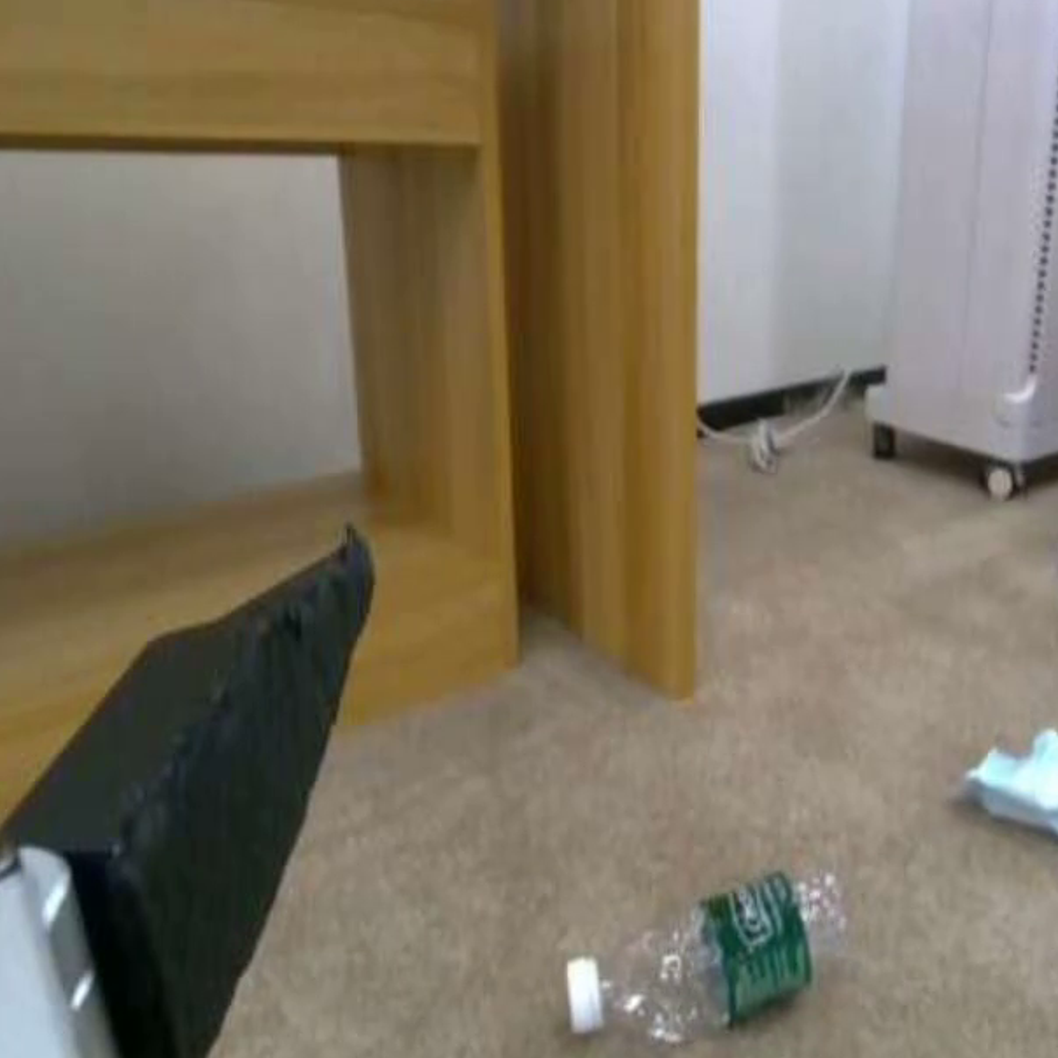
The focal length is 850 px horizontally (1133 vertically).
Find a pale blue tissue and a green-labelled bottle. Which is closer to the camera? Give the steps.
Pale blue tissue: pixel (1048, 787), depth ~ 54.1 cm
Green-labelled bottle: pixel (713, 966), depth ~ 42.9 cm
Depths: 42.9 < 54.1
Closer to the camera: green-labelled bottle
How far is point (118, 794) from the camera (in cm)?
8.0
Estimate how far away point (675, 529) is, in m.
0.68
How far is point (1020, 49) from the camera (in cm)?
105.3
